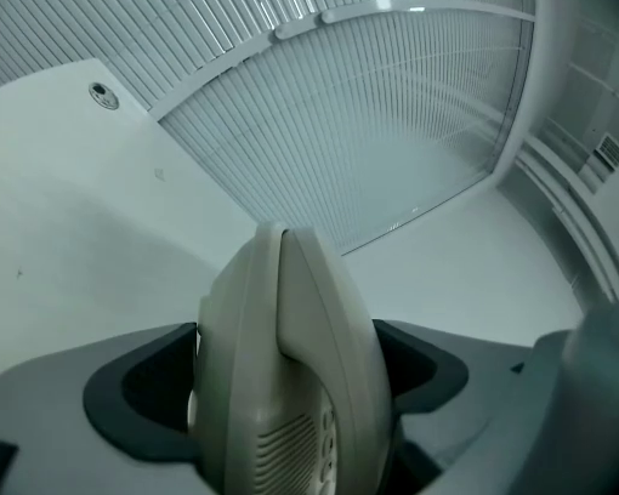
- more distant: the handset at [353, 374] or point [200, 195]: Point [200, 195].
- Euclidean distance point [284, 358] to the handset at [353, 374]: 3.6 centimeters.
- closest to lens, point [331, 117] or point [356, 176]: Point [331, 117].
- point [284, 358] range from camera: 8.6 centimeters.
